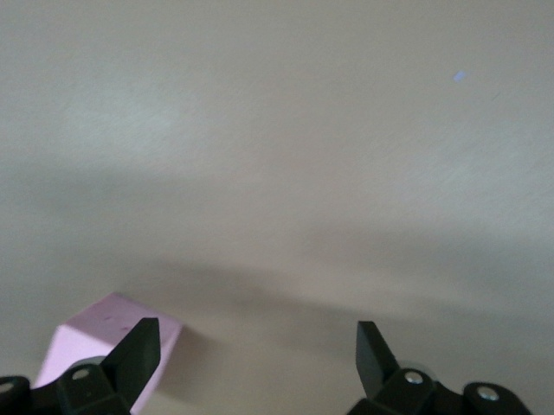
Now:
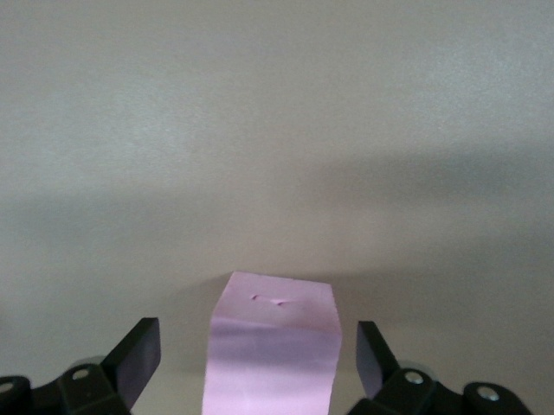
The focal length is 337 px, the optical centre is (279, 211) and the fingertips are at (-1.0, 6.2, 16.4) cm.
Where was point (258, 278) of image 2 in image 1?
[125, 304]
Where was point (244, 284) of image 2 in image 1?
[110, 305]
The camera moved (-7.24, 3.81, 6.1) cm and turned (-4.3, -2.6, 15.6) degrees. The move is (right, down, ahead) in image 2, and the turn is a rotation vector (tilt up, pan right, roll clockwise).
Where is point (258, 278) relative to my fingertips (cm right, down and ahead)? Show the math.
Match in image 1: (125, 304)
Lens distortion: small
Without the rotation = (125, 304) rotated by (4.3, 2.6, -15.6) degrees = (172, 310)
Parallax in x = 172 - 258 = -86 px
Pixels from centre = 172 - 279 = -107 px
Depth = (focal length · move right - pixels from centre · move ahead) / parallax = (337 · (-7.24) - (-107) · 6.1) / (-86) = (-2439.88 - (-652.7)) / (-86) = -1787.18 / (-86) = 20.8 cm
Right of the camera = (x - centre x) · depth / focal length = (258 - 279) · 20.8 / 337 = -1.3 cm
Down from the camera = (y - centre y) · depth / focal length = (278 - 211) · 20.8 / 337 = 4.1 cm
Offset = (right, down, depth) - fingertips = (-1.3, 4.1, 20.8) - (-1.0, 6.2, 16.4) = (-0.3, -2.1, 4.4) cm
Between the fingers? no
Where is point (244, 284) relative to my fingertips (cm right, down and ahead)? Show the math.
Match in image 1: (110, 305)
Lens distortion: small
Without the rotation = (110, 305) rotated by (4.3, 2.6, -15.6) degrees = (159, 315)
Parallax in x = 159 - 244 = -85 px
Pixels from centre = 159 - 279 = -120 px
Depth = (focal length · move right - pixels from centre · move ahead) / parallax = (337 · (-7.24) - (-120) · 6.1) / (-85) = (-2439.88 - (-732)) / (-85) = -1707.88 / (-85) = 20.1 cm
Right of the camera = (x - centre x) · depth / focal length = (244 - 279) · 20.1 / 337 = -2.1 cm
Down from the camera = (y - centre y) · depth / focal length = (284 - 211) · 20.1 / 337 = 4.4 cm
Offset = (right, down, depth) - fingertips = (-2.1, 4.4, 20.1) - (-1.0, 6.2, 16.4) = (-1.1, -1.8, 3.7) cm
Between the fingers? no
